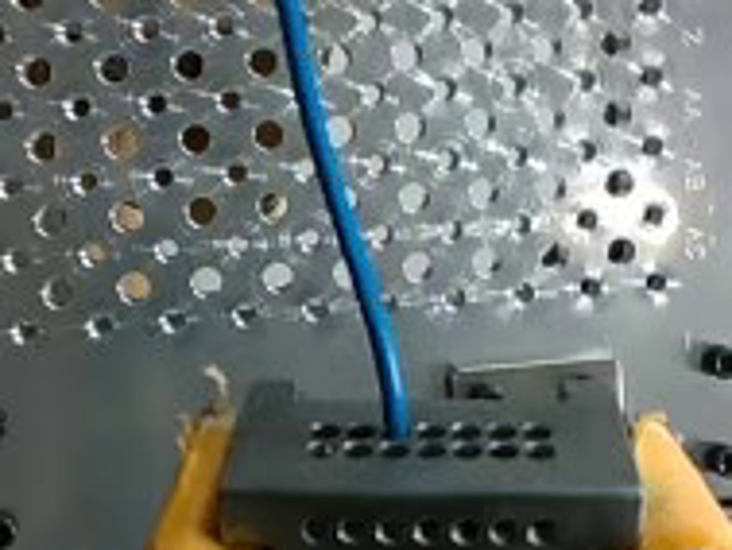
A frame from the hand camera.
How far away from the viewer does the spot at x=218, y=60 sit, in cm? Its depth is about 32.0 cm.
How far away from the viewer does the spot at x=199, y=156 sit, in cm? Its depth is about 32.3 cm.
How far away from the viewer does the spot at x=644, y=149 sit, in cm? Its depth is about 33.4 cm.
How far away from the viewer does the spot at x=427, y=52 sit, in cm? Its depth is about 32.5 cm.
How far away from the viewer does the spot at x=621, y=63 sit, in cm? Its depth is about 33.0 cm.
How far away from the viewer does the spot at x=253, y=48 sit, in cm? Its depth is about 32.1 cm.
